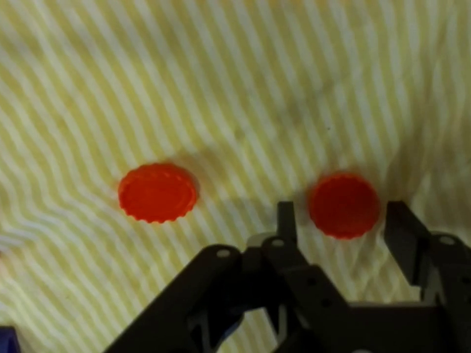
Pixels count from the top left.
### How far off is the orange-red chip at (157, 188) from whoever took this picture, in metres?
0.147 metres

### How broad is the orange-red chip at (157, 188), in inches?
1.2 inches

